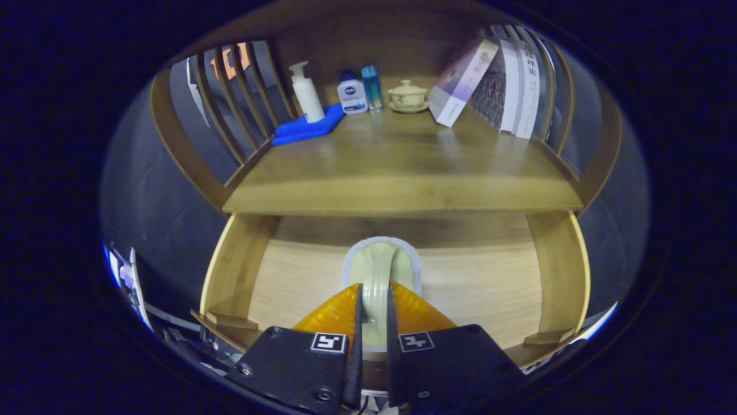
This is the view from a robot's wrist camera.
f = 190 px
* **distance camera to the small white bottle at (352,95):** 13 inches
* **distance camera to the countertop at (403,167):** 8 inches
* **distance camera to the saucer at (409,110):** 13 inches
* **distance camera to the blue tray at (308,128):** 12 inches
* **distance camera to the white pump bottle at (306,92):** 12 inches
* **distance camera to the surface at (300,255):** 11 inches
